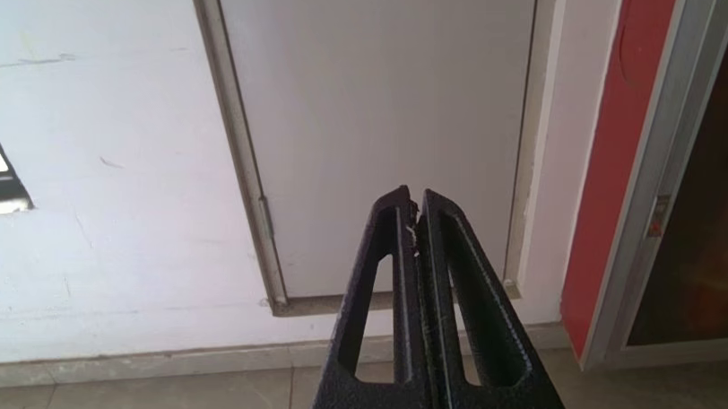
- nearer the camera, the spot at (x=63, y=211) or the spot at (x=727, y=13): spot at (x=727, y=13)
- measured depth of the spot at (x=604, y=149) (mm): 1020
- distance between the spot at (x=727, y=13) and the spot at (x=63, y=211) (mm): 1151
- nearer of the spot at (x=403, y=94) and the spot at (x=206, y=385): spot at (x=403, y=94)
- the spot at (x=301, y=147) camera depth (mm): 1105
